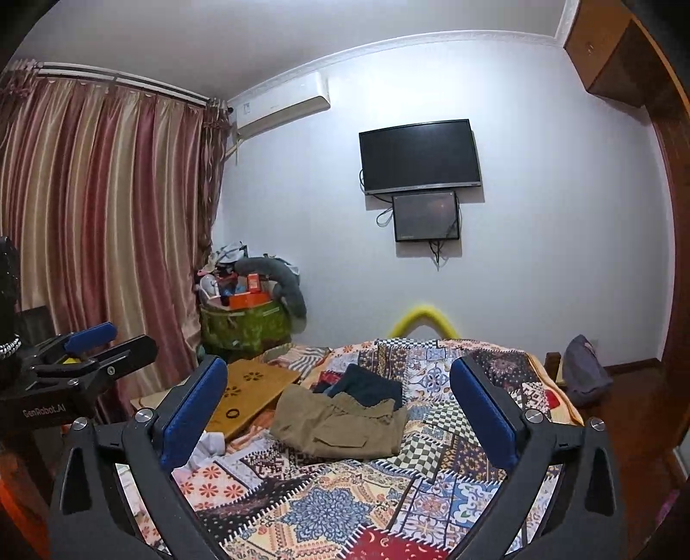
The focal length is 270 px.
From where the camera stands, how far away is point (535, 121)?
110.2 cm

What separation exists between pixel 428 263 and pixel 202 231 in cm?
176.9

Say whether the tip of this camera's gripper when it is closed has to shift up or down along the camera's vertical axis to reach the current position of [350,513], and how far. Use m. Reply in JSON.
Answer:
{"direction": "down", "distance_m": 0.289}

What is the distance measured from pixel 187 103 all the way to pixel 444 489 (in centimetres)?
281.9

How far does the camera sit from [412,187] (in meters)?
1.474

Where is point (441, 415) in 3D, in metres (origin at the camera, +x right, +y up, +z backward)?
(0.254, -0.316, -0.564)

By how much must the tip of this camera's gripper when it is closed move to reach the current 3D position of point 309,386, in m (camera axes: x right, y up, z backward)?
(-0.093, -0.296, -0.711)

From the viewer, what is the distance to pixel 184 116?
1.680 metres

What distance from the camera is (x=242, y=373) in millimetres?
1001

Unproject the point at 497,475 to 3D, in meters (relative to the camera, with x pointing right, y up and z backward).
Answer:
(0.318, -0.376, -0.356)

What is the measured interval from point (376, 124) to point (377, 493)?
188.4 centimetres

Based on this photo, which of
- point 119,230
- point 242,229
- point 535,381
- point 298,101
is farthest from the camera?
point 242,229

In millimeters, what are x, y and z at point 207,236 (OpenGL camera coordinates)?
(-1101, 420, -2050)

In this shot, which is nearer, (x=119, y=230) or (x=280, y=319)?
(x=119, y=230)

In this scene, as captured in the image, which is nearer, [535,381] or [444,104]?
[535,381]

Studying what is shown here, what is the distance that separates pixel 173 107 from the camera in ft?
5.055

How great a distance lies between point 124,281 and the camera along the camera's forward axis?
1.294 metres

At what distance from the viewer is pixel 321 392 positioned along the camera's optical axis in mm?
751

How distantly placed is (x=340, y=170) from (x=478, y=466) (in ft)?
5.821

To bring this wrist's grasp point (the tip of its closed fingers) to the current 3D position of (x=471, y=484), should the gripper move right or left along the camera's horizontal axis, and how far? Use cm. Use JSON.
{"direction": "right", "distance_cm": 24.9}

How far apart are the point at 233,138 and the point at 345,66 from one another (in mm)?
1195

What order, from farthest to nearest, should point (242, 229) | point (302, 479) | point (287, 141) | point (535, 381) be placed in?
point (242, 229)
point (287, 141)
point (535, 381)
point (302, 479)

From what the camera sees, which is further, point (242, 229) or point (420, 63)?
point (242, 229)

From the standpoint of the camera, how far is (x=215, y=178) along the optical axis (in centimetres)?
203.1

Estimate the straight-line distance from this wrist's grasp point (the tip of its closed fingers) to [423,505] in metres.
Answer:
0.387

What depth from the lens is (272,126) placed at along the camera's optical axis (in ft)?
6.174

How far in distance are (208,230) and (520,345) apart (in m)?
2.523
